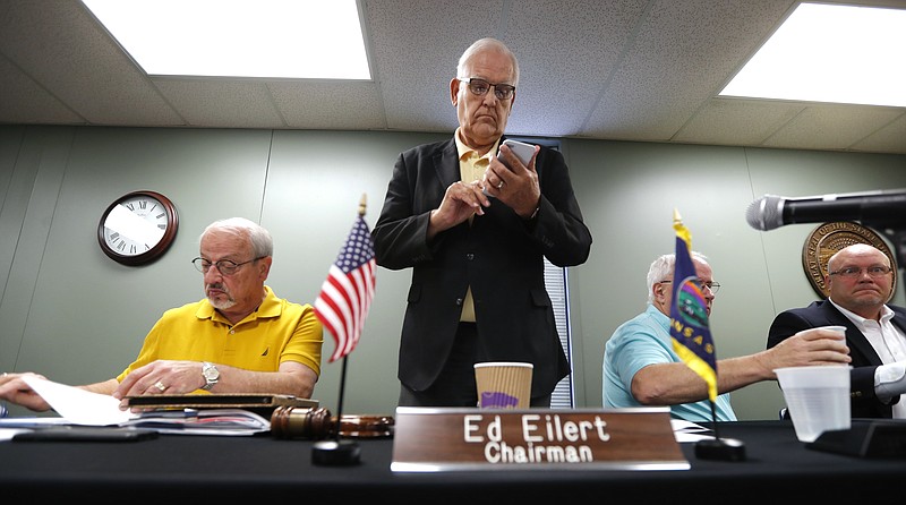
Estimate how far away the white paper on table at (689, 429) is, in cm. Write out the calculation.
Edges: (673, 431), (710, 431)
Physical size ≈ 6.3 cm
Size in the image = 710 - 673 = 37 px
Focal length ≈ 500 px
Distance from the camera = focal length * physical size / size in the image = 500 * 6.3 / 37 = 85.1 cm
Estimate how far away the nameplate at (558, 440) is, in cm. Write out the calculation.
Edges: (392, 442), (679, 442)
Physical size ≈ 28.8 cm
Size in the image = 679 - 392 = 287 px
Distance from the camera = focal length * physical size / size in the image = 500 * 28.8 / 287 = 50.2 cm
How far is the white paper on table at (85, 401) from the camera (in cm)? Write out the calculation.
Edges: (29, 387), (136, 415)
Physical size ≈ 19.0 cm
Size in the image = sqrt((136 - 29)^2 + (415 - 387)^2) = 111 px
Distance from the camera = focal length * physical size / size in the image = 500 * 19.0 / 111 = 85.6 cm
